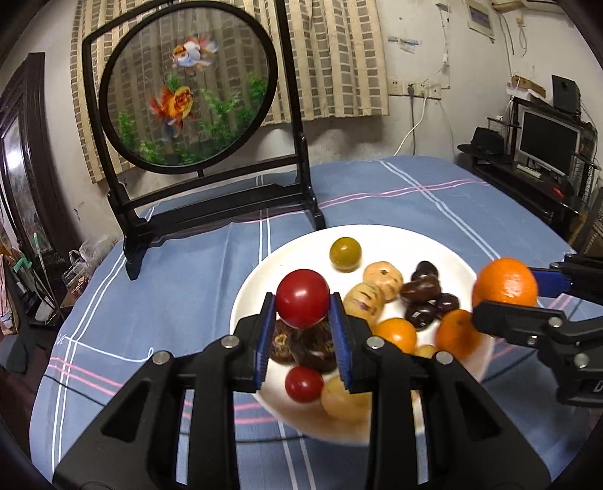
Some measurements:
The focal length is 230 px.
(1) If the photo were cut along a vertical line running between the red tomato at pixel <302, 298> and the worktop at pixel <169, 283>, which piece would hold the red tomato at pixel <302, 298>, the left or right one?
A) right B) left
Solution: A)
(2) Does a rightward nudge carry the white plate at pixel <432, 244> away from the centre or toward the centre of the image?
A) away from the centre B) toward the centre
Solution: A)
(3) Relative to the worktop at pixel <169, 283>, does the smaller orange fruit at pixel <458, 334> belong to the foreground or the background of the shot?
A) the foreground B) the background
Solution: A)
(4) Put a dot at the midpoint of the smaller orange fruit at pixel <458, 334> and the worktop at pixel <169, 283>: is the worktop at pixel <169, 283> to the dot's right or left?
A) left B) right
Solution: A)
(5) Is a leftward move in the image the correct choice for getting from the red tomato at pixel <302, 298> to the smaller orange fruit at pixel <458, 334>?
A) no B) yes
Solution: A)
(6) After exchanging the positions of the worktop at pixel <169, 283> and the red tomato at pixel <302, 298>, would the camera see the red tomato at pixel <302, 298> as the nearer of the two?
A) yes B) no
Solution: B)
